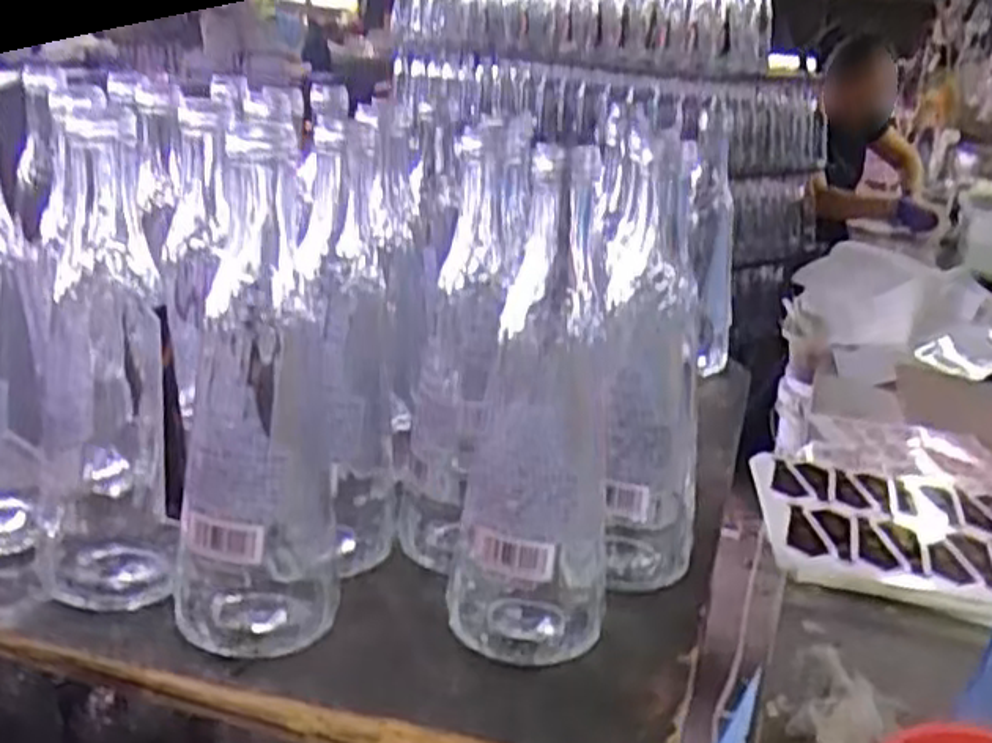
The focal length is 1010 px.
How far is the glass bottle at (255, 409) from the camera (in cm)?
39.9
